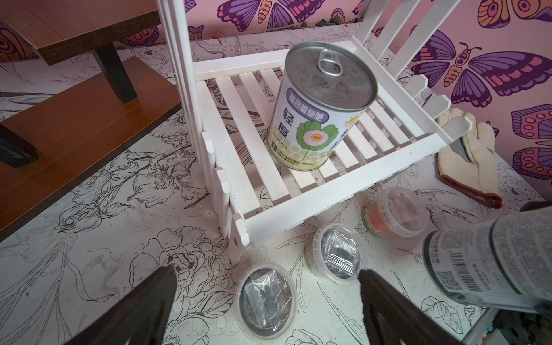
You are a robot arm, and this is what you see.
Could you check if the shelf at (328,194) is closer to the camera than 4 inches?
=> No.
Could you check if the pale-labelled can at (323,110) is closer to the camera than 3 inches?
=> No.
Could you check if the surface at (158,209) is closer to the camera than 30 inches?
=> Yes.
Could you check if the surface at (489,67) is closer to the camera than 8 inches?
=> No.
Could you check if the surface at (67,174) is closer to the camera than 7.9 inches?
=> No.
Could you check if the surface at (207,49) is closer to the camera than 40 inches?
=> Yes.
